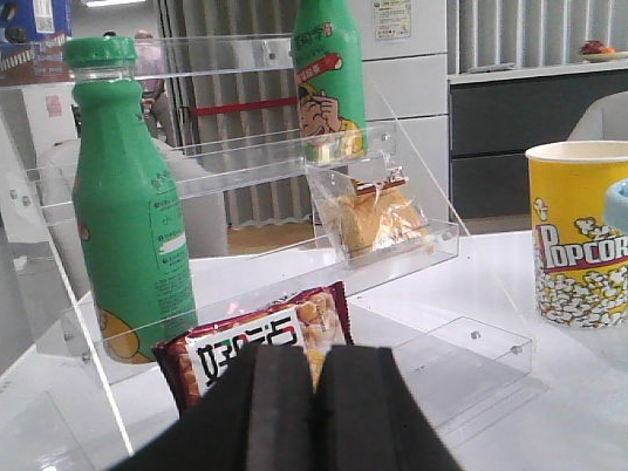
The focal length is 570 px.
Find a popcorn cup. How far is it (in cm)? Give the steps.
Position in the image: (586, 258)
Edges: (593, 141), (593, 327)
Size in the image = 327 − 141 = 186 px
Physical size ≈ 19.8 cm
Depth = focal length × physical size / size in the image = 570 × 19.8 / 186 = 60.7 cm
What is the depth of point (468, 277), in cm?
76.4
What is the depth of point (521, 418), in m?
0.46
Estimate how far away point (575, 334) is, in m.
0.58
